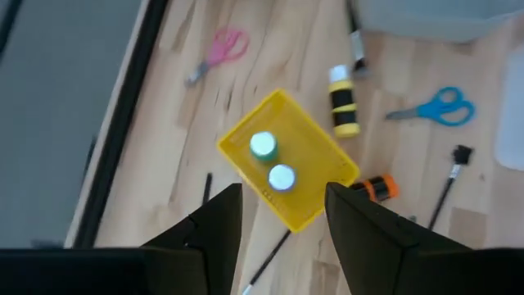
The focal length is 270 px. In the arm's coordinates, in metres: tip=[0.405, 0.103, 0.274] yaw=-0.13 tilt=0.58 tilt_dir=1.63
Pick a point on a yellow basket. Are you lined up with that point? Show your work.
Yellow basket: at (309, 152)
Where the gripper would land: (295, 205)
Error right in the image: about 0.023 m
Error up in the image: about 0.076 m
Image right, in the arm's axes = (cos(yaw), sin(yaw)) = (cos(-0.13), sin(-0.13)) = (0.992, -0.130)
Image up, in the arm's axes = (-sin(yaw), cos(yaw)) = (0.130, 0.992)
Move = error right * image right + error up * image up = 0.023 * (0.992, -0.130) + 0.076 * (0.130, 0.992) = (0.033, 0.072) m
New position = tip + move = (0.405, 0.103) + (0.033, 0.072) = (0.438, 0.175) m
Length of the move = sqrt(0.033^2 + 0.072^2) = 0.079 m
Lined up (within 0.02 m)? 0.079 >= 0.02, so no
